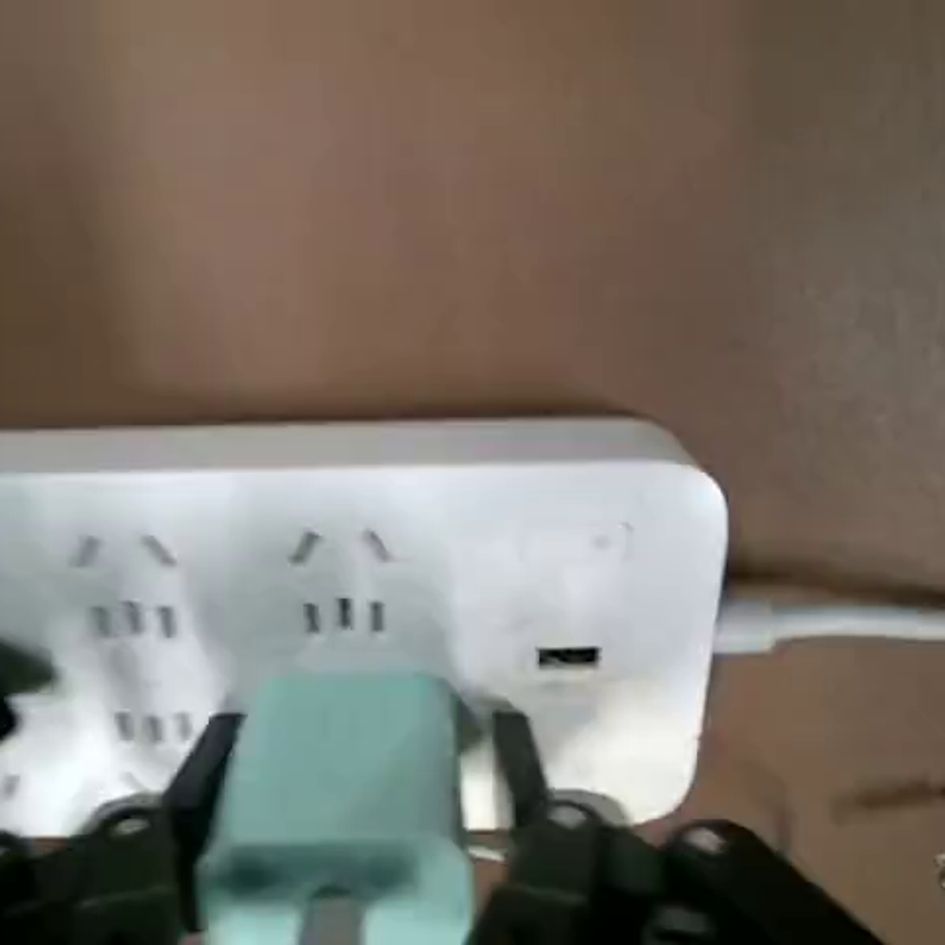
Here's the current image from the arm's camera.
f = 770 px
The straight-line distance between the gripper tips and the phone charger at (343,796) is 3.9 centimeters.
